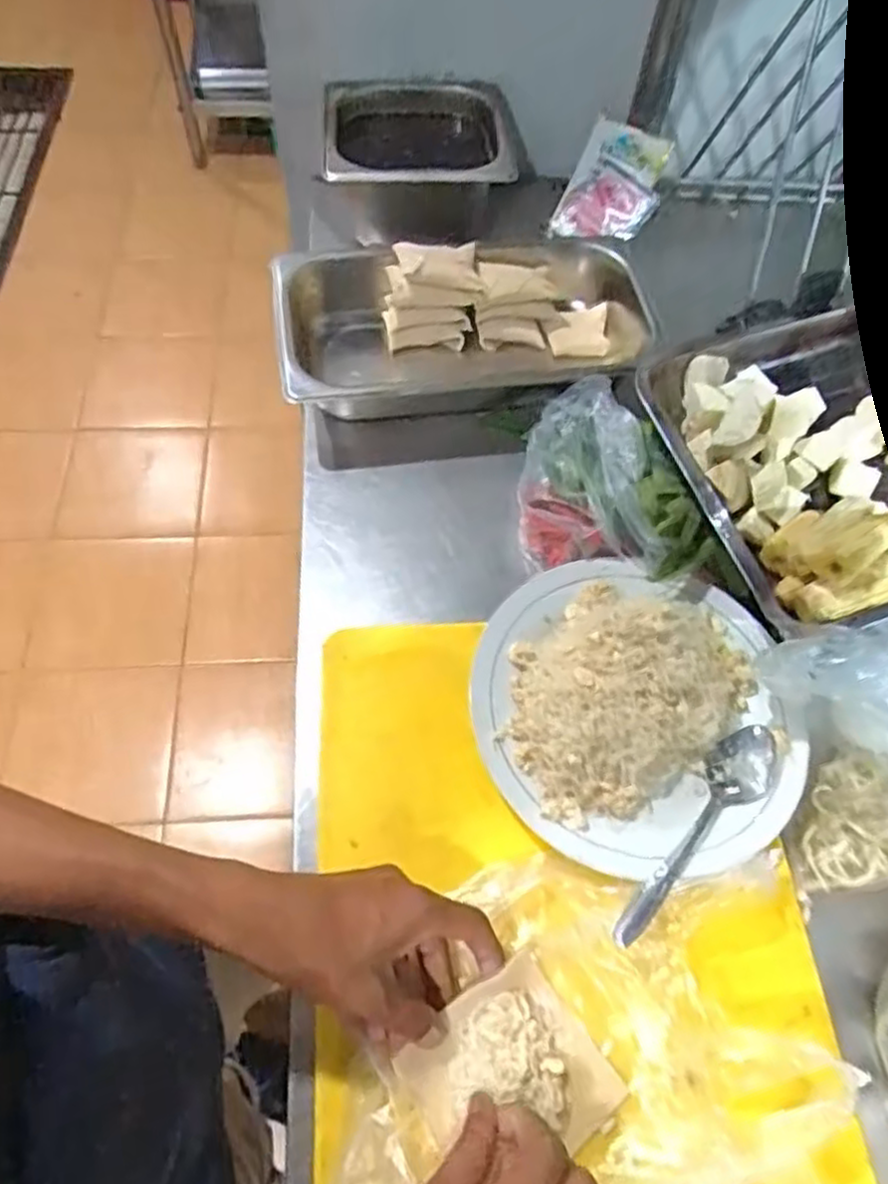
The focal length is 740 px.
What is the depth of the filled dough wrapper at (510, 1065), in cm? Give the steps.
Edges: (426, 1142), (583, 1027)
Actual span across the view ≈ 10.5 cm
Span in the image = sqrt((583 - 426)^2 + (1142 - 1027)^2) = 195 px
Depth = focal length * actual span / span in the image = 740 * 10.5 / 195 = 39.8 cm
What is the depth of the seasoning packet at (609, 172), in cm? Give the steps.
Edges: (635, 127), (582, 239)
Actual span across the view ≈ 12.4 cm
Span in the image = sqrt((635 - 582)^2 + (239 - 127)^2) = 124 px
Depth = focal length * actual span / span in the image = 740 * 12.4 / 124 = 74.0 cm
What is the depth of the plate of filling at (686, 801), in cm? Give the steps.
Edges: (473, 737), (808, 739)
Actual span across the view ≈ 21.9 cm
Span in the image = sqrt((808 - 473)^2 + (739 - 737)^2) = 335 px
Depth = focal length * actual span / span in the image = 740 * 21.9 / 335 = 48.4 cm
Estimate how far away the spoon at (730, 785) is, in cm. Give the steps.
Edges: (750, 725), (628, 946)
Actual span across the view ≈ 15.6 cm
Span in the image = sqrt((750 - 628)^2 + (946 - 725)^2) = 252 px
Depth = focal length * actual span / span in the image = 740 * 15.6 / 252 = 45.8 cm
